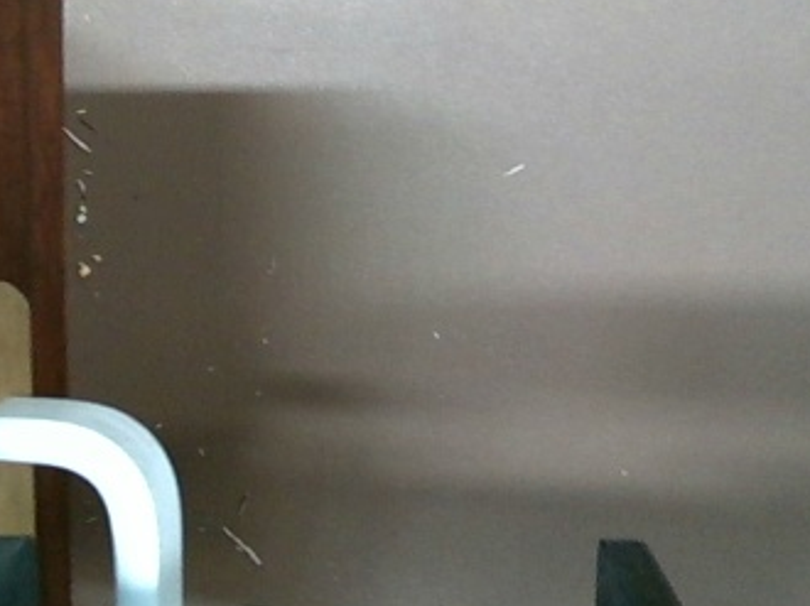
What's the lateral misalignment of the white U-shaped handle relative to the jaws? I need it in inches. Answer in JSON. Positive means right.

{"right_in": -1.4}

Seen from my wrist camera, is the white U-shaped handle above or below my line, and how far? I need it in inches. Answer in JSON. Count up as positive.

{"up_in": 1.0}

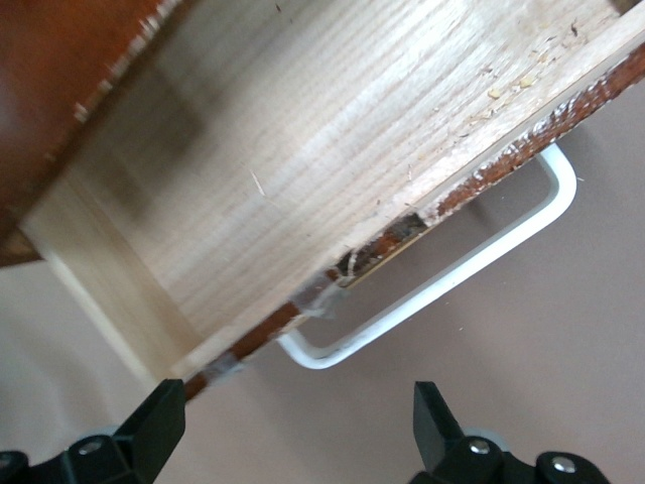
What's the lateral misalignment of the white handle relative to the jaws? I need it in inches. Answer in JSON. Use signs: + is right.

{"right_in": 0.2}

